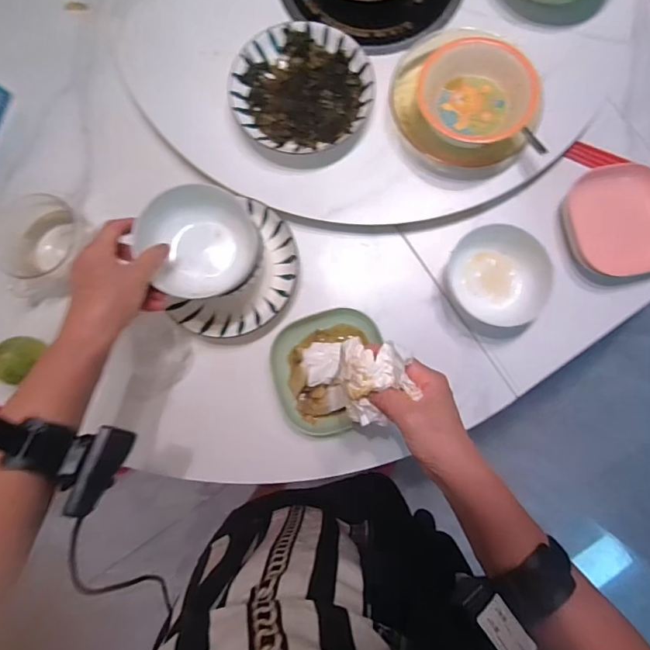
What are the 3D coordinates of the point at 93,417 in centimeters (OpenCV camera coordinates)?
(-28.4, 11.1, 59.0)

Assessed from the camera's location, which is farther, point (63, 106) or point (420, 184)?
point (63, 106)

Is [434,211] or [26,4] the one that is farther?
[26,4]

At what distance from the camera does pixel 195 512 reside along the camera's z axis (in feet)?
4.540

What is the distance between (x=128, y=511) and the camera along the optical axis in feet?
4.406

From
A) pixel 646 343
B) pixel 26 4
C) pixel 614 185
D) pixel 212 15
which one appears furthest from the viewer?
pixel 646 343

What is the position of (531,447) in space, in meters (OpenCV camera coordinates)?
(0.678, 0.393, 1.414)

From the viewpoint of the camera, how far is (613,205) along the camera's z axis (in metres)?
0.521

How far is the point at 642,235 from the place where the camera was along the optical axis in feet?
1.734

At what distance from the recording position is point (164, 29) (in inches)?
23.61

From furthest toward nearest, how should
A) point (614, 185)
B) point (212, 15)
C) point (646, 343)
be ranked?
point (646, 343), point (212, 15), point (614, 185)

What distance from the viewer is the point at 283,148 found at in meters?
0.541

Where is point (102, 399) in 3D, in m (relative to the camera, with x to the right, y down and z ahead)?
(-0.275, 0.089, 0.591)

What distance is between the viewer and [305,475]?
59.3cm

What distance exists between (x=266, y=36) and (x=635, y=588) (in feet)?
5.575

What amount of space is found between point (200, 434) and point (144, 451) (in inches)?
2.66

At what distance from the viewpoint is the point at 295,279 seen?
1.813 feet

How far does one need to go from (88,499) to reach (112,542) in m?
1.095

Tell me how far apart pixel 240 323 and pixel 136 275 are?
0.160 metres

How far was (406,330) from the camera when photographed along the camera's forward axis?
0.578 meters

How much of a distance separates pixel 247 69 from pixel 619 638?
0.680 metres

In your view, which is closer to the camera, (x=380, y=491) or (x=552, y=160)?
(x=552, y=160)

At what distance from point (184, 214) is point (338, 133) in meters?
0.215
